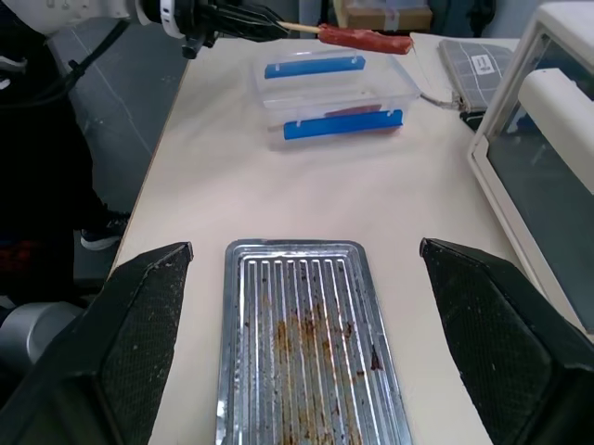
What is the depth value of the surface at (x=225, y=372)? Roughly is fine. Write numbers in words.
eleven inches
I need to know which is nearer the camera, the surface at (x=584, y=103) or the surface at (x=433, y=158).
the surface at (x=584, y=103)
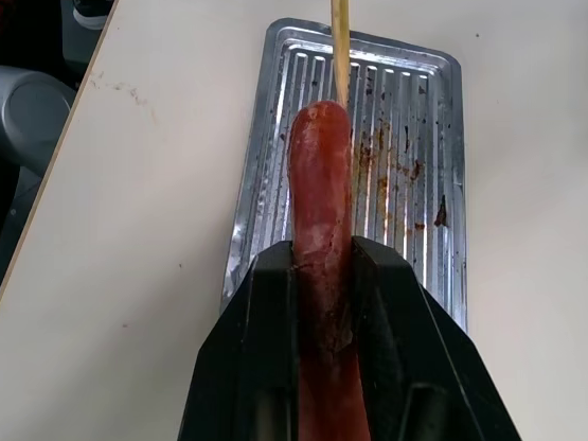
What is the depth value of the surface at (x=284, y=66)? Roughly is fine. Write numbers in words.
eleven inches
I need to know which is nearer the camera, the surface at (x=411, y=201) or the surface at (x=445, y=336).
the surface at (x=445, y=336)
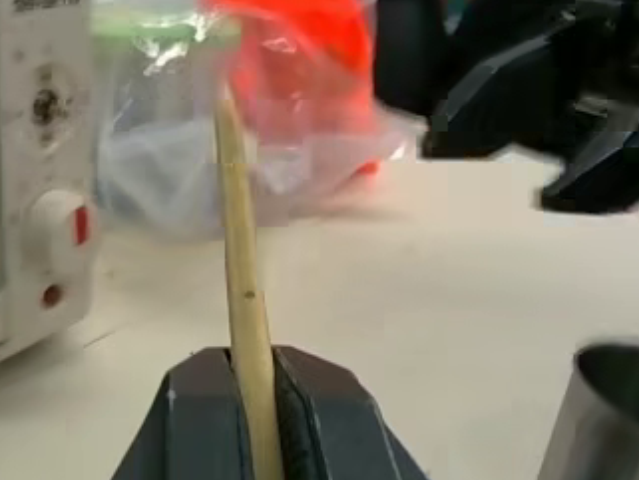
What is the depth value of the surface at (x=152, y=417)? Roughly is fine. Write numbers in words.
three inches
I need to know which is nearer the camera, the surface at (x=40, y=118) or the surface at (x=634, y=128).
the surface at (x=634, y=128)
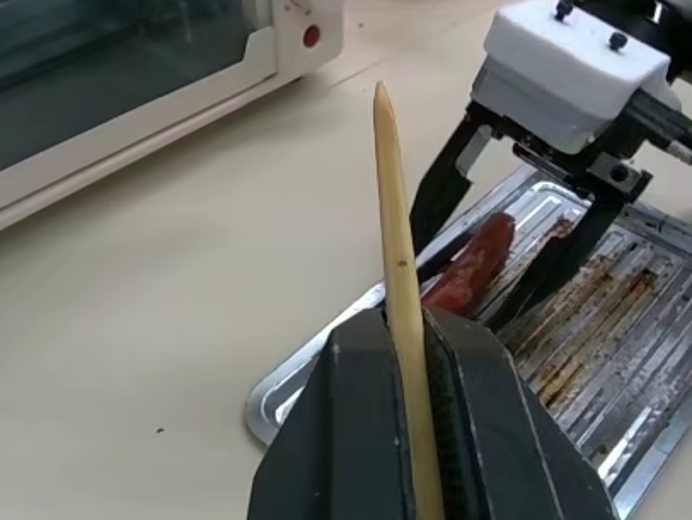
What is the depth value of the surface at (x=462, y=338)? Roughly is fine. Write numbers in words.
three inches
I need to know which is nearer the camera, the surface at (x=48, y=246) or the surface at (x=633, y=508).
the surface at (x=633, y=508)
